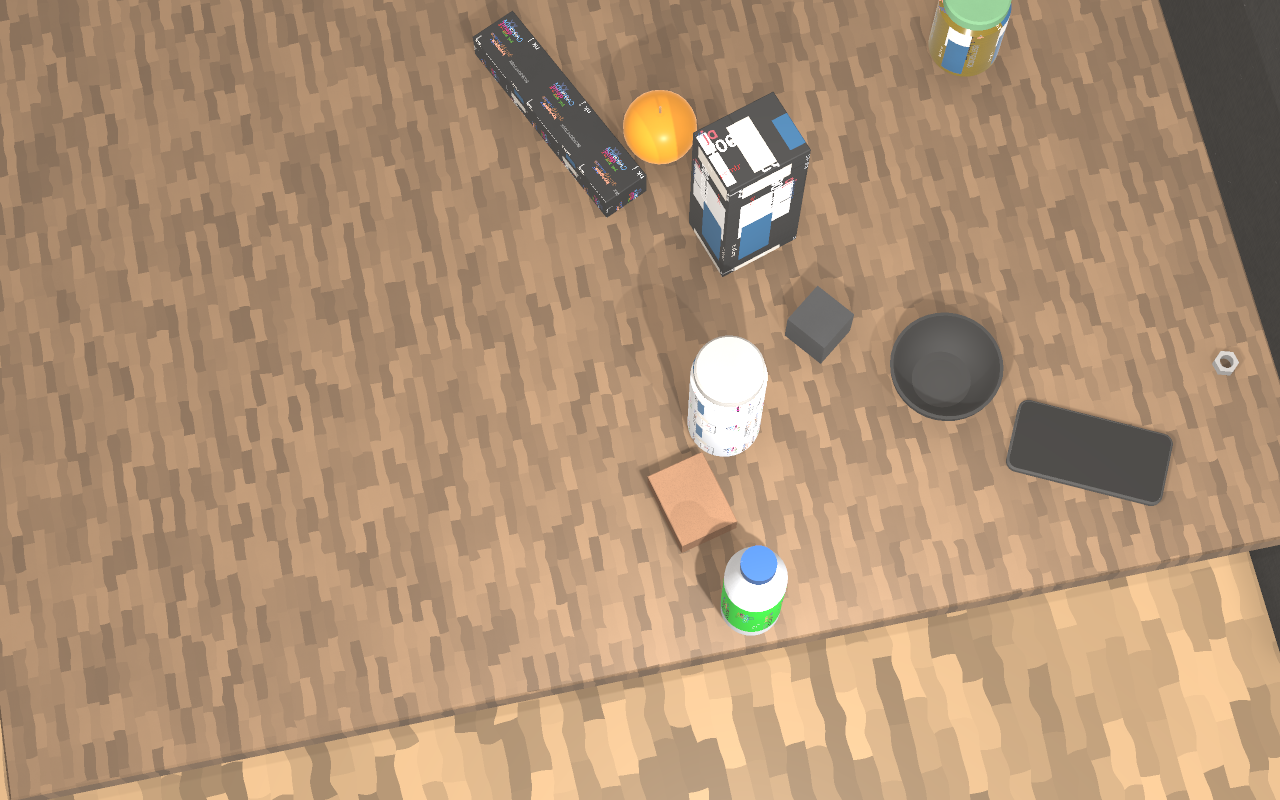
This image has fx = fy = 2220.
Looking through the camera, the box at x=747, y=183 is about one hundred eighty-seven centimetres away.
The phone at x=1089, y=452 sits one hundred ninety-eight centimetres from the camera.
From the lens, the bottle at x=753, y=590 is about one hundred eighty-two centimetres away.
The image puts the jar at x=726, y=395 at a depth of one hundred eighty-five centimetres.
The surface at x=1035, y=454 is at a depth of one hundred ninety-eight centimetres.
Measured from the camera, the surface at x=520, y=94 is two hundred seven centimetres away.
